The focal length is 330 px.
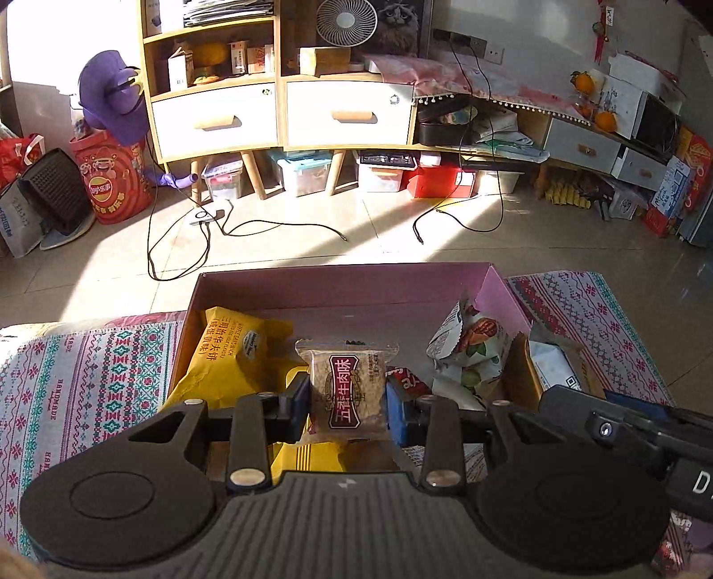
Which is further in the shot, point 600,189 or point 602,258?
point 600,189

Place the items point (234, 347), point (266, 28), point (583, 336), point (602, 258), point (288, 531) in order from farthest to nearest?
1. point (602, 258)
2. point (266, 28)
3. point (583, 336)
4. point (234, 347)
5. point (288, 531)

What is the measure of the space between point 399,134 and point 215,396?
94.7 cm

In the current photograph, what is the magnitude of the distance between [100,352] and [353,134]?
873 millimetres

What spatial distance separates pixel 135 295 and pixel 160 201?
0.448 m

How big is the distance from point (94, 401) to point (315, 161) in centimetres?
92.3

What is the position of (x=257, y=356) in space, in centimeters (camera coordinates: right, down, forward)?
(-5.3, 3.1, 19.4)

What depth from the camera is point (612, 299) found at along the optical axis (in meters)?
0.307

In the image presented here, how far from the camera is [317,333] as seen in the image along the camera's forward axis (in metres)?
0.261

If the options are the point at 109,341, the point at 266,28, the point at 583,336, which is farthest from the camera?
the point at 266,28

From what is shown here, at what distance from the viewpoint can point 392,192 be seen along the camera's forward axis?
3.531ft

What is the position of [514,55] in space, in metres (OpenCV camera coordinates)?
(0.661, -0.986, 0.903)

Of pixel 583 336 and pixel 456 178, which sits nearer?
pixel 583 336

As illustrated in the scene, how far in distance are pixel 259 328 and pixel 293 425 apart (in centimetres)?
11.7

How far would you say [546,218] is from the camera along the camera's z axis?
107.2 centimetres

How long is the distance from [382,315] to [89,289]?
86.7cm

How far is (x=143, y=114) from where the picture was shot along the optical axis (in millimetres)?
753

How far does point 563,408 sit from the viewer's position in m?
0.102

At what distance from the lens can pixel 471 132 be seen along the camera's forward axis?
2.968 ft

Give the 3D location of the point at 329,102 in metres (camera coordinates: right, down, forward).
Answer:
(-0.048, -0.554, 0.787)

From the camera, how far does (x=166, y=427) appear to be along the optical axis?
0.257ft

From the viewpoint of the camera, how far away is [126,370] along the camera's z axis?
0.744 ft

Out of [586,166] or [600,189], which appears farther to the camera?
[600,189]
